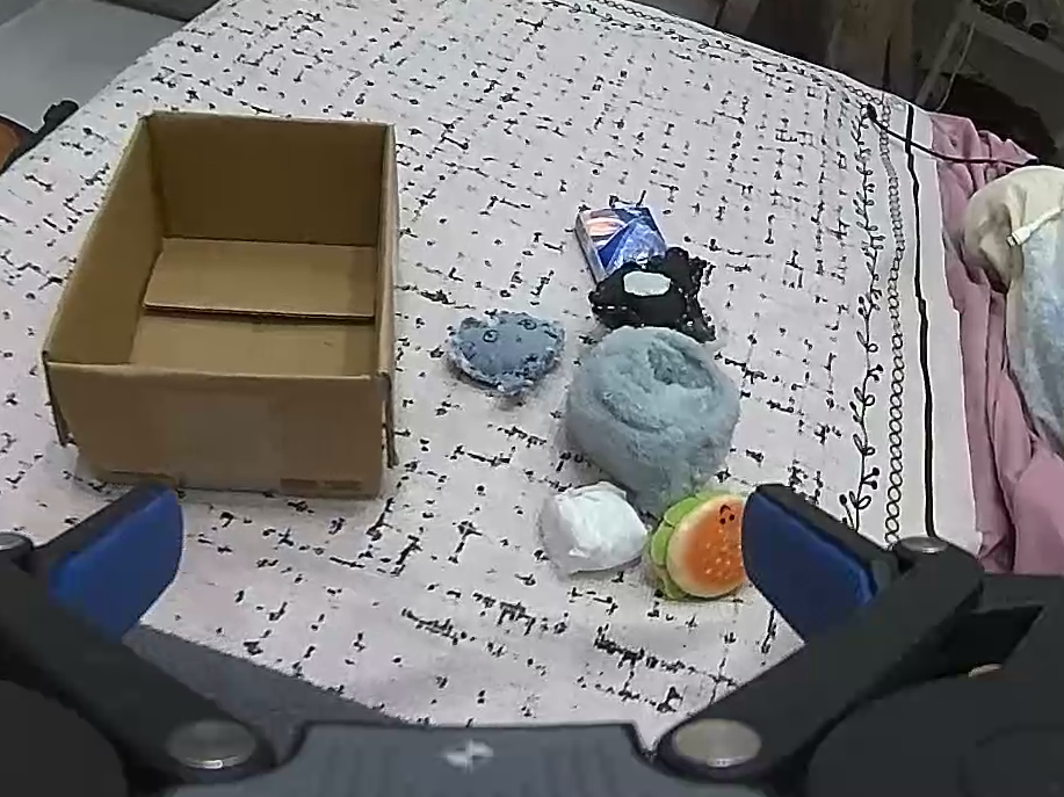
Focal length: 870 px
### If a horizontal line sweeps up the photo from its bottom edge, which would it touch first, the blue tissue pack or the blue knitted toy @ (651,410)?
The blue knitted toy.

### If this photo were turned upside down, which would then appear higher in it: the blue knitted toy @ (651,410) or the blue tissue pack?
The blue knitted toy.

